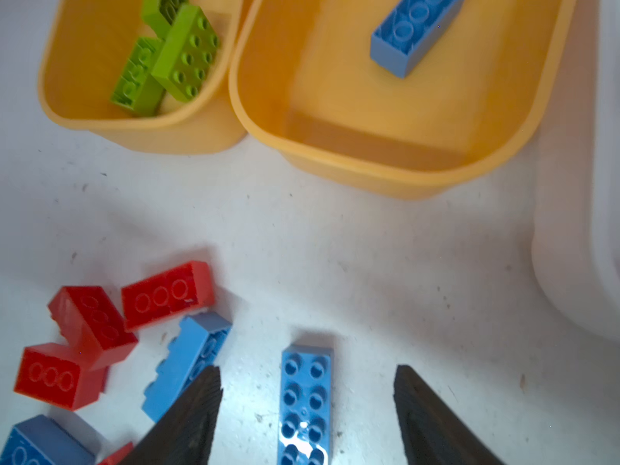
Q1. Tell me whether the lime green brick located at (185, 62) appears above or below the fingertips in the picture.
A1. Above

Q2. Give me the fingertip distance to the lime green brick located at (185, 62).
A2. 23.7 cm

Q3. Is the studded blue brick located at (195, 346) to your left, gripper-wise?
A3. Yes

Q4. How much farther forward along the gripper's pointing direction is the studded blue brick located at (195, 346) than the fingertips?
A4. 5.8 cm

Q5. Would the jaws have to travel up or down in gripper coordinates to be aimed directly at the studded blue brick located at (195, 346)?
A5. Down

